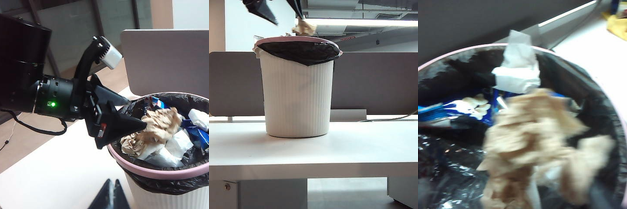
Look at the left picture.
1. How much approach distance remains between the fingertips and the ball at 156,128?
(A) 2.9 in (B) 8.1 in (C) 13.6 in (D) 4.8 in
B
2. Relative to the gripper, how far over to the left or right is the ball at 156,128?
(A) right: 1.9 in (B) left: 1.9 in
A
